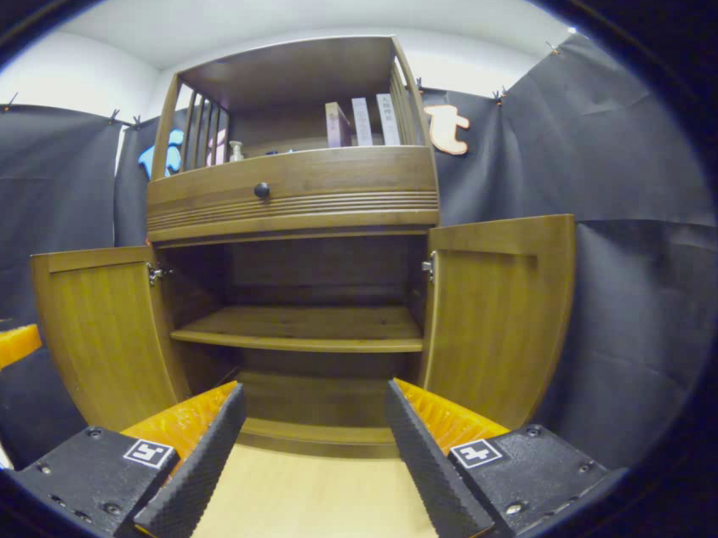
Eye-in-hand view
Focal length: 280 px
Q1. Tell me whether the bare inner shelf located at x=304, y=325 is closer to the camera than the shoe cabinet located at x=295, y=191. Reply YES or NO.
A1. NO

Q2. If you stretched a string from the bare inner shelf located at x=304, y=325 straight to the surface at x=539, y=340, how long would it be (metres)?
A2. It's about 0.470 metres.

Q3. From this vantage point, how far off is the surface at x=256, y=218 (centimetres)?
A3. 42.4 centimetres, roughly.

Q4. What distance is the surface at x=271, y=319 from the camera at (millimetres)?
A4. Its depth is about 592 millimetres.

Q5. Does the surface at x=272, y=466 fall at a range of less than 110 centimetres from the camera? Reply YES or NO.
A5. YES

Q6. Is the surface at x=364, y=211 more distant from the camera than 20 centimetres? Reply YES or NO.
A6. YES

